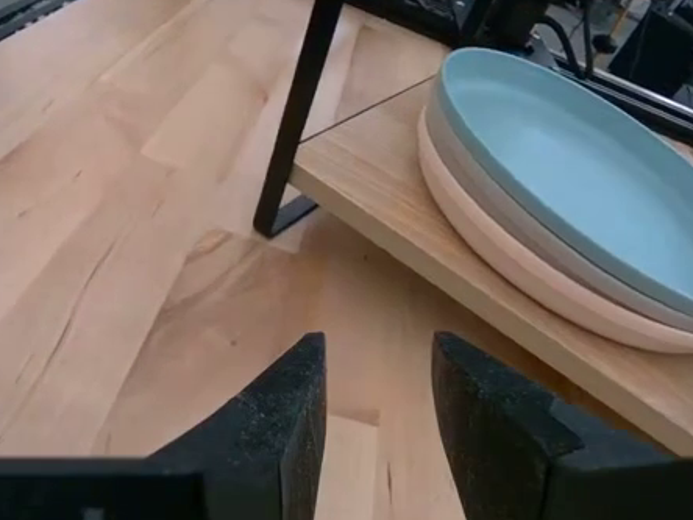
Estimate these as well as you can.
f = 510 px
Query: Where along the depth axis is the cream plate at column 545, row 269, counting from the camera (cm)? A rough figure will do.
Result: 19
Query: More than 10 centimeters between the camera and the point at column 579, row 456? (Y/N)
Result: N.
Query: what is distance of the point at column 256, row 67 to the camera
In cm, please. A rough figure will do.
Result: 36
